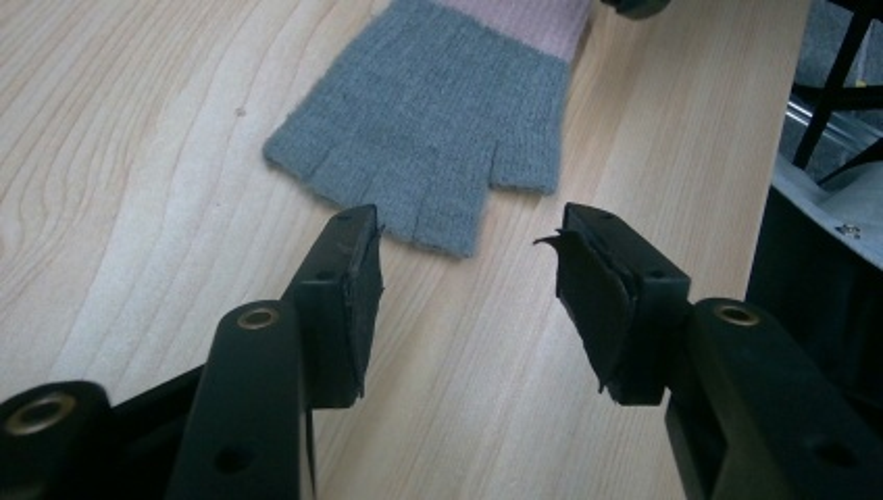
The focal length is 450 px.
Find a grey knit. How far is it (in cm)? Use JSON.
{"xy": [423, 123], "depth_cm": 19.6}
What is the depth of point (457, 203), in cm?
19.0
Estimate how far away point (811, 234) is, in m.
0.23
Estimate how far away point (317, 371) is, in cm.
8.2
